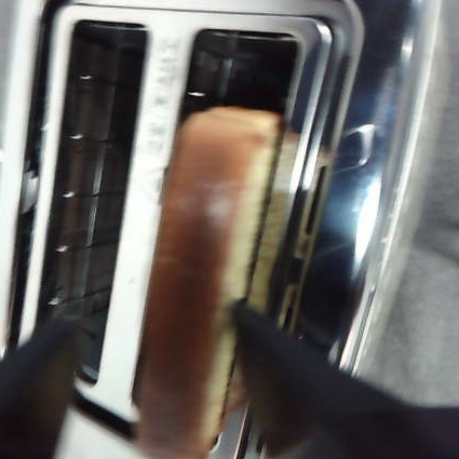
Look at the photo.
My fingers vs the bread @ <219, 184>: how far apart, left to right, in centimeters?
right: 1.5
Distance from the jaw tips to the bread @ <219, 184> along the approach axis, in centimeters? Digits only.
1.8
